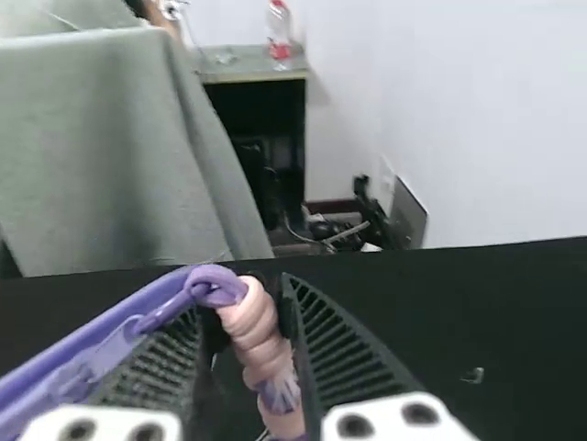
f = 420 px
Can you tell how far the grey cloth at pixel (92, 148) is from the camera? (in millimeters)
592

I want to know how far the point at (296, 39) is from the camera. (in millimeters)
1602

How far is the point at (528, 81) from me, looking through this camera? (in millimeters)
746

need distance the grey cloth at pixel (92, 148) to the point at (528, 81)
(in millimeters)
739

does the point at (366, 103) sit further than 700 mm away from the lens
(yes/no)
yes

